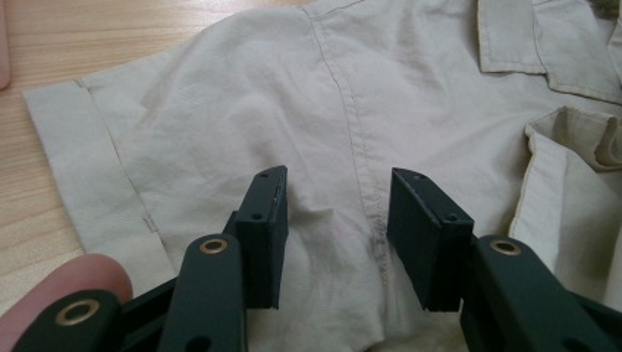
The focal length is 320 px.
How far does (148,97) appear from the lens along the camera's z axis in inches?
5.04

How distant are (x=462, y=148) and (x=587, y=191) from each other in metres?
0.052

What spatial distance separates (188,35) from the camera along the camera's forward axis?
0.506 ft

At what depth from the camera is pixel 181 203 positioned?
0.094m

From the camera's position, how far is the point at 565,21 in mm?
216

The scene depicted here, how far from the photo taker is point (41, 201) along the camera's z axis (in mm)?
102

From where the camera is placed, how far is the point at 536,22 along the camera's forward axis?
8.23 inches

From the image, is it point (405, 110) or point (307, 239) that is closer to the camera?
point (307, 239)

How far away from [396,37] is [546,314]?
0.163 metres

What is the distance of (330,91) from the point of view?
144 mm

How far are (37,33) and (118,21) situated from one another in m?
0.033

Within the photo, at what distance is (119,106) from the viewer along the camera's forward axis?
0.127 meters

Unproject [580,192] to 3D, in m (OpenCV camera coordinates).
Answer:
(0.112, 0.007, 0.131)

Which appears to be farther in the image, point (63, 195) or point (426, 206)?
point (63, 195)

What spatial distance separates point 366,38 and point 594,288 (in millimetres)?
148

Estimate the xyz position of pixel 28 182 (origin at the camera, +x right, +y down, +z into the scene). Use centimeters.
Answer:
(-9.4, 0.2, 10.5)
